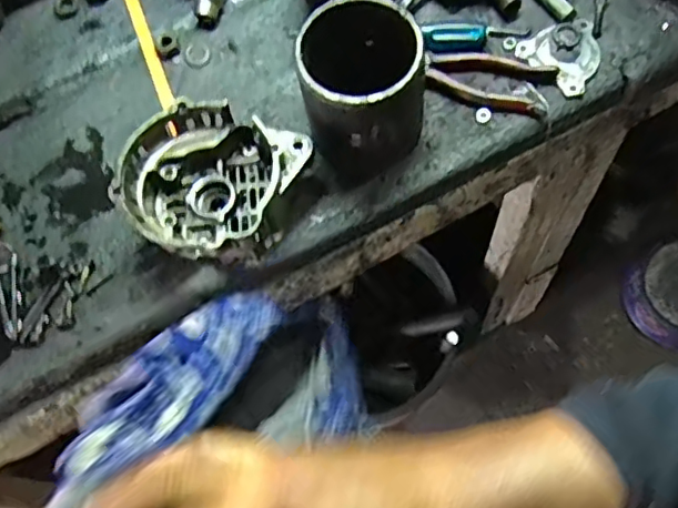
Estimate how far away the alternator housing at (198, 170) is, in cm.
59.6
